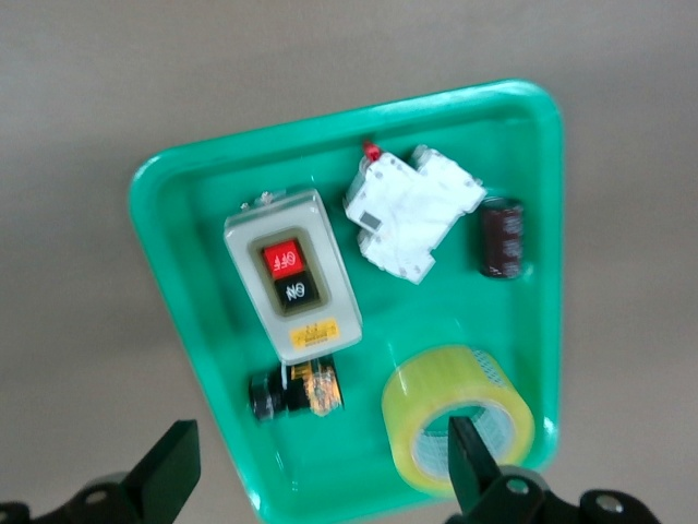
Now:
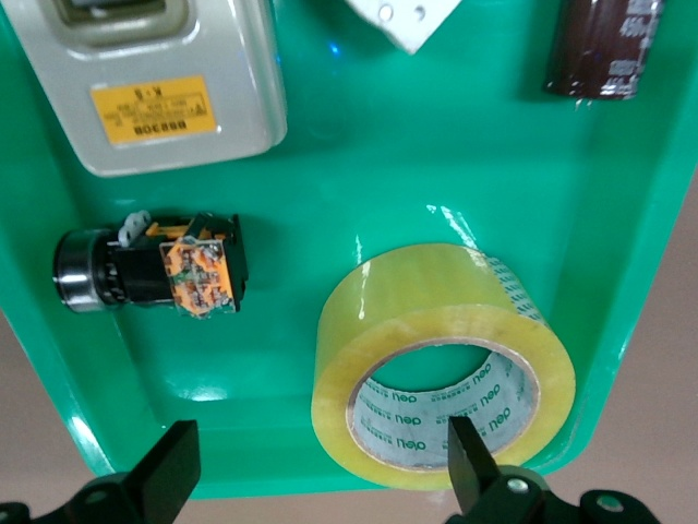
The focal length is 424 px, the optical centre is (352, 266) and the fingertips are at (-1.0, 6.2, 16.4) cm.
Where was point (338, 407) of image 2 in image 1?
[407, 453]
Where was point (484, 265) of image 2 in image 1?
[469, 356]
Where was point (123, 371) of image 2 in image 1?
[274, 457]
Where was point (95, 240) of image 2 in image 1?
[267, 382]
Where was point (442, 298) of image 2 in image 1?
[450, 381]
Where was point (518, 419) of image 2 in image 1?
[508, 440]
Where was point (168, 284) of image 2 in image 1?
[308, 400]
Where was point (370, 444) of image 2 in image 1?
[427, 471]
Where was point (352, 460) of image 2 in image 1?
[419, 482]
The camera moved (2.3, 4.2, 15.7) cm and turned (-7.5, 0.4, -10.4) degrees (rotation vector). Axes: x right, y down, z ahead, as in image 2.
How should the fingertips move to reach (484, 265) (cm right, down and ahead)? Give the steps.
Match in image 1: (469, 356)
Lens distortion: small
Corrected for the turn = (469, 356) rotated by (7.5, -0.4, 10.4) degrees = (451, 318)
Parallax in y = 318 − 265 = 53 px
Pixels from centre = 318 − 266 = 52 px
Depth = (focal length × move down − pixels from centre × move ahead) ÷ parallax = (424 × 4.2 − 52 × 15.7) ÷ 53 = (1780.8 − 816.4) ÷ 53 = 964.4 ÷ 53 = 18.2 cm
Right of the camera = (x − centre x) × depth ÷ focal length = (484 − 352) × 18.2 ÷ 424 = 5.7 cm
Down from the camera = (y − centre y) × depth ÷ focal length = (265 − 266) × 18.2 ÷ 424 = 0.0 cm
From the fingertips = (right, down, depth) − fingertips = (5.7, 0.0, 18.2) − (-1.0, 6.2, 16.4) = (6.7, -6.2, 1.8) cm
Between the fingers? no
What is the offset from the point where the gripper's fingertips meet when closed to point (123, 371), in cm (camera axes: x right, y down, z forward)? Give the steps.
Match in image 1: (274, 457)
Lens distortion: small
Corrected for the turn = (274, 457) rotated by (7.5, -0.4, 10.4) degrees = (248, 378)
Parallax in x = 248 − 123 = 125 px
Pixels from centre = 248 − 352 = -104 px
Depth = (focal length × move right − pixels from centre × move ahead) ÷ parallax = (424 × 2.3 − (-104) × 15.7) ÷ 125 = (975.2 − (-1632.8)) ÷ 125 = 2608 ÷ 125 = 20.9 cm
Right of the camera = (x − centre x) × depth ÷ focal length = (123 − 352) × 20.9 ÷ 424 = -11.3 cm
Down from the camera = (y − centre y) × depth ÷ focal length = (371 − 266) × 20.9 ÷ 424 = 5.2 cm
From the fingertips = (right, down, depth) − fingertips = (-11.3, 5.2, 20.9) − (-1.0, 6.2, 16.4) = (-10.3, -1.0, 4.5) cm
Between the fingers? no
